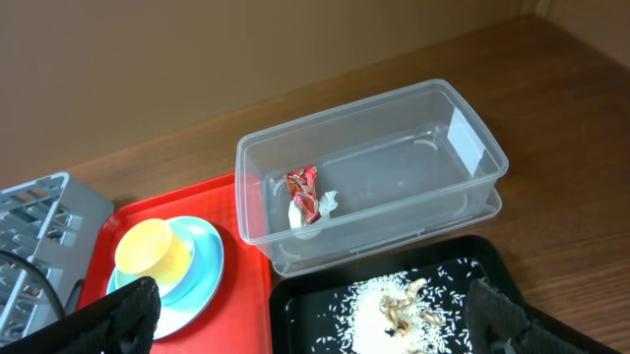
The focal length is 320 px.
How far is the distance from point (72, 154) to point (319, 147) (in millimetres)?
573

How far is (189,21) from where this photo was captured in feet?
1.796

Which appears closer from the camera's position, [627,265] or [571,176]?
[627,265]

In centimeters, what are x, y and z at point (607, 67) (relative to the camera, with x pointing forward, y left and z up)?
(52.5, -49.0, 18.0)

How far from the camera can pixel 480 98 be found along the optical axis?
0.548m

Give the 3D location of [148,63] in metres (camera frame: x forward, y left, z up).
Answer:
(0.586, 0.303, 0.208)

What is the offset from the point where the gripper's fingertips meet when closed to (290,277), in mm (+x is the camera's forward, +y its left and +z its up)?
(306, 26, -93)

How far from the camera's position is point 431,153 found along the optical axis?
1.632 feet

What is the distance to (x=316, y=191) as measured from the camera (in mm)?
504

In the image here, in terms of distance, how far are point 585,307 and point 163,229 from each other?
19.38 inches

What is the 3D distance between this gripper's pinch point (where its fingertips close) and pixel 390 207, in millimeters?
272

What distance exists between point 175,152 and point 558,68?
28.78 inches

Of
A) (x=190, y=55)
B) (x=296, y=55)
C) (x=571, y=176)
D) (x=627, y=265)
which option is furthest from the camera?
(x=296, y=55)

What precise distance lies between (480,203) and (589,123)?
24.2 centimetres

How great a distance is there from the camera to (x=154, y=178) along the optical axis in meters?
0.621

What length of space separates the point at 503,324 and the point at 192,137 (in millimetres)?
676

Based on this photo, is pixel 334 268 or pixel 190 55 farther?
pixel 190 55

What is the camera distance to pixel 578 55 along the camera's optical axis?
0.557 meters

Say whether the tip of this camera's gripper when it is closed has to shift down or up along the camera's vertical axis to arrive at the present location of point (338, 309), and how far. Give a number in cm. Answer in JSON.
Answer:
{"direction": "down", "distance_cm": 12.8}

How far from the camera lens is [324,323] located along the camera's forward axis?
38.3 cm

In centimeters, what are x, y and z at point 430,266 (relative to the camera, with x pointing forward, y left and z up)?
(39.4, -14.7, -11.3)

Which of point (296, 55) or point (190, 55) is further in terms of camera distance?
point (296, 55)

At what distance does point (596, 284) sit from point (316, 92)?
527 millimetres

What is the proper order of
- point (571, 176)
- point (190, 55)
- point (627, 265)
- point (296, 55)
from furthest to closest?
point (296, 55)
point (190, 55)
point (571, 176)
point (627, 265)

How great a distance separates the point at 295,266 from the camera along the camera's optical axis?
43.4 cm

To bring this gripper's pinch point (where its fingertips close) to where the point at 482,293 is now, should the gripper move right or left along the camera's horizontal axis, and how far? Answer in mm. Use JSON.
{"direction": "right", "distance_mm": 46}

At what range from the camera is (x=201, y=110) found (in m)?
0.680
